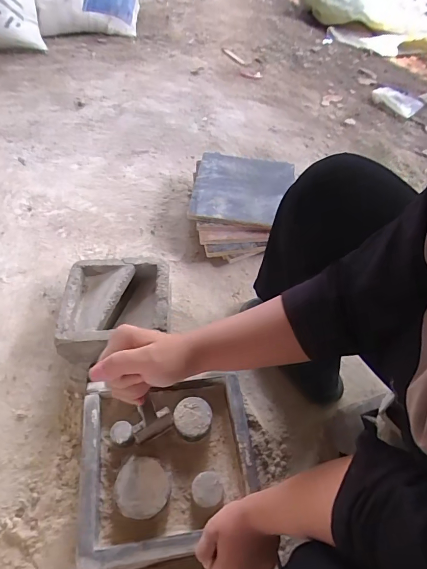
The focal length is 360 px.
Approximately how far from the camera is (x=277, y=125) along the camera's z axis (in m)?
1.31

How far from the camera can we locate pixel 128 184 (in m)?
1.04

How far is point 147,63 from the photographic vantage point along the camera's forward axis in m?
1.55

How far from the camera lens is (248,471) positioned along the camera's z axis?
514mm

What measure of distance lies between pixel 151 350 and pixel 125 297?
45.2cm

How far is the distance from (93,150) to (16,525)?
3.165ft

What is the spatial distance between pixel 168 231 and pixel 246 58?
130.6cm

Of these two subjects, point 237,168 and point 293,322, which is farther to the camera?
point 237,168

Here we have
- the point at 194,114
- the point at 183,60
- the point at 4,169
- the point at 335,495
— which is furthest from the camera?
the point at 183,60

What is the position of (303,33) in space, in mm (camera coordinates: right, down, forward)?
(506, -1413, 2024)

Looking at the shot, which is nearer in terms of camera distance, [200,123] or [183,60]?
[200,123]

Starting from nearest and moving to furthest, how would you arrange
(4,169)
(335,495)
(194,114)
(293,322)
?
(335,495) → (293,322) → (4,169) → (194,114)

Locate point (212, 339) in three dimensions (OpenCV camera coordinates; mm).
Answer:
(-2, 56, 373)

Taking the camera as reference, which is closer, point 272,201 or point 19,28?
point 272,201

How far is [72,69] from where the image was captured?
1.42 metres

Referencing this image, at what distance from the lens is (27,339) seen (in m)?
0.75

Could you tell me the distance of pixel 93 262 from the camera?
0.75m

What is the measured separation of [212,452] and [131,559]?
0.17 m

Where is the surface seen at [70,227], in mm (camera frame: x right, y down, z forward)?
(-360, -143, 917)

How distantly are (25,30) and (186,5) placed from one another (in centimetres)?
126.4

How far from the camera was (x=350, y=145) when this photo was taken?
1277 millimetres

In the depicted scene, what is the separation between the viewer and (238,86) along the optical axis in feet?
4.99

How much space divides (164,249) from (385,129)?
100.8cm
